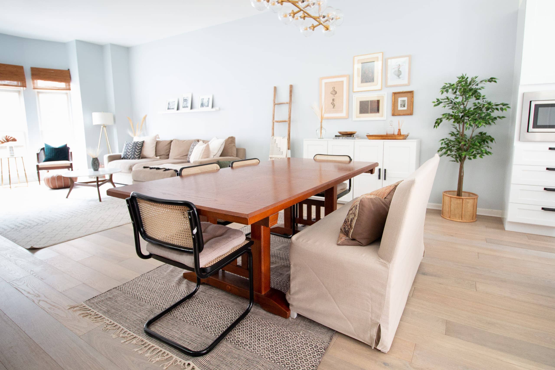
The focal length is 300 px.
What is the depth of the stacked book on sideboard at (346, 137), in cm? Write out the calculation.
Opposite edges: (333, 138), (360, 138)
Real span ≈ 35.1 cm
Apparent span = 360 - 333 = 27 px
Depth = focal length · real span / apparent span = 300 · 35.1 / 27 = 390.0 cm
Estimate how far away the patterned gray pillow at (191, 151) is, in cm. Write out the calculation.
Opposite edges: (197, 139), (187, 161)
Real span ≈ 43.0 cm
Apparent span = √((197 - 187)² + (161 - 139)²) = 24 px
Depth = focal length · real span / apparent span = 300 · 43.0 / 24 = 537.5 cm
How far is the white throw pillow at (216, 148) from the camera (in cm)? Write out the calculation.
Opposite edges: (215, 137), (215, 157)
Real span ≈ 32.8 cm
Apparent span = 157 - 137 = 20 px
Depth = focal length · real span / apparent span = 300 · 32.8 / 20 = 492.0 cm
